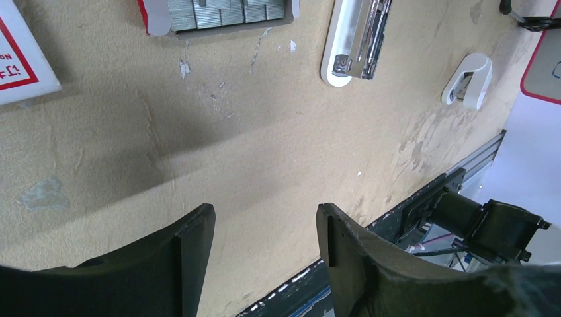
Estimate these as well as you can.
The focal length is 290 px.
Relative to the end effector, the red-and-white card at (20, 55) falls on the left.
